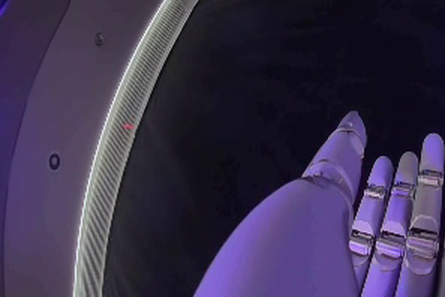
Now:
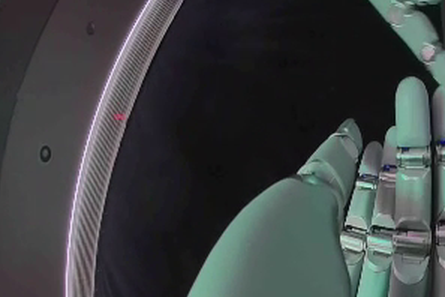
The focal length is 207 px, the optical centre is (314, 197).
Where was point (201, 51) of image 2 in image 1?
[209, 63]
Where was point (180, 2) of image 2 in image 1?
[188, 14]
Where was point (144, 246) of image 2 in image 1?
[151, 256]
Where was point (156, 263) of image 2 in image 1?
[163, 273]
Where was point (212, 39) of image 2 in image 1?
[219, 51]
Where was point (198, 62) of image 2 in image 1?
[206, 73]
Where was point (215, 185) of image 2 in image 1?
[221, 198]
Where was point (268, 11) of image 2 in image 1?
[276, 22]
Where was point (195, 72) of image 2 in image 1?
[203, 84]
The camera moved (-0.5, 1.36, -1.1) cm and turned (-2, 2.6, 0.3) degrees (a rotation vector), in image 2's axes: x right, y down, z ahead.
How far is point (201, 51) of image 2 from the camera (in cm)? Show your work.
In image 1: (209, 63)
Lens distortion: too large to triangulate
Depth by eye ≈ 73.8 cm
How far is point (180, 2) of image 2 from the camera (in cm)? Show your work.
In image 1: (188, 14)
Lens distortion: too large to triangulate
Depth by eye ≈ 82.8 cm
